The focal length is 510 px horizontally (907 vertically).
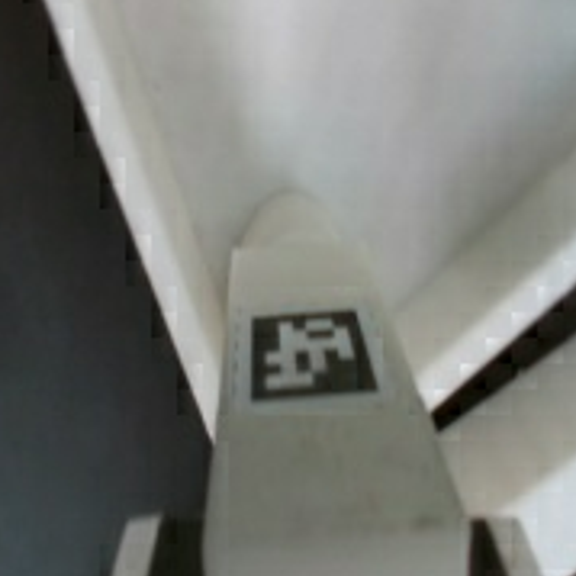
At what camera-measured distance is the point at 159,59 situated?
133 millimetres

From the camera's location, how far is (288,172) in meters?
0.141

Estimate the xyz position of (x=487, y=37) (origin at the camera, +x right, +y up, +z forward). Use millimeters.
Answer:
(54, 38, 138)

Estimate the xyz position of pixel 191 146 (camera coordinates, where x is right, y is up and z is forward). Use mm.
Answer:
(-26, 22, 138)

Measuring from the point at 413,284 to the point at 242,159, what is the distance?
5.4 cm

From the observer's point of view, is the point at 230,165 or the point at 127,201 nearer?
the point at 127,201

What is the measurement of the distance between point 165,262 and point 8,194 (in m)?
0.054

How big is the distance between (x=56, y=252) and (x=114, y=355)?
0.023 m

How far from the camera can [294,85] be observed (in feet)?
0.449

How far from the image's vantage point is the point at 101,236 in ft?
0.469

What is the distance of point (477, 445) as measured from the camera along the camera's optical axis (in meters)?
0.154

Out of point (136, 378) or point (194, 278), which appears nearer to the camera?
point (194, 278)

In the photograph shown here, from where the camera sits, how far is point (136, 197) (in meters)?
0.114

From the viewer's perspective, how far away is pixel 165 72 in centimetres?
13.4

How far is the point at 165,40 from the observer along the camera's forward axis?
5.21 inches

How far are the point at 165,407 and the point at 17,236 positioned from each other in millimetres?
49

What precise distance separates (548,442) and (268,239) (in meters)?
0.084

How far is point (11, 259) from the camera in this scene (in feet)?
0.467

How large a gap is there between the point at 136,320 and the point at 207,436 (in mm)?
29

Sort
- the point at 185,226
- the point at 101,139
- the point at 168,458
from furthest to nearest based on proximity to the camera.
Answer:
the point at 168,458 > the point at 185,226 > the point at 101,139

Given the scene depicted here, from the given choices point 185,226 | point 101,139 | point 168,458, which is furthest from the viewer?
point 168,458

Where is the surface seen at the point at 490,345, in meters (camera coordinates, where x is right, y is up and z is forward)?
(0.051, -0.008, 0.128)

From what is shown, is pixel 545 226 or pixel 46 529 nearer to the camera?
pixel 545 226
